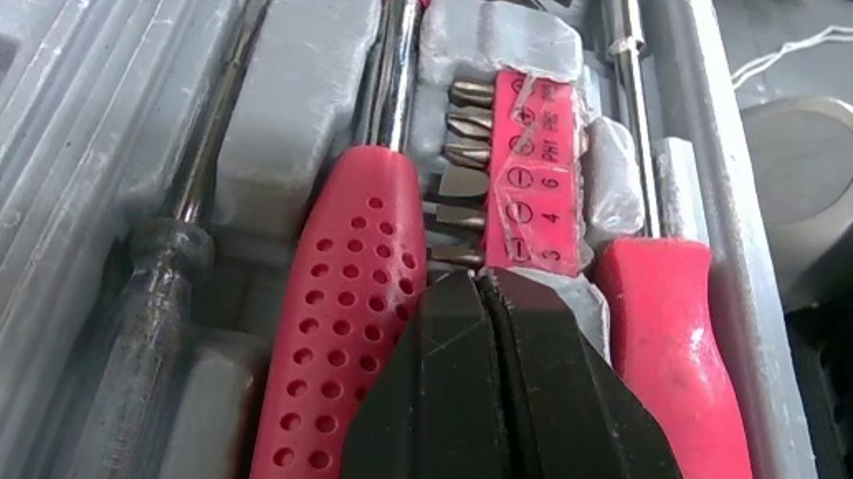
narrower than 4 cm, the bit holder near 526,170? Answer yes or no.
Yes.
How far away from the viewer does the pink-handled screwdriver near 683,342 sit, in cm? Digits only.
10.4
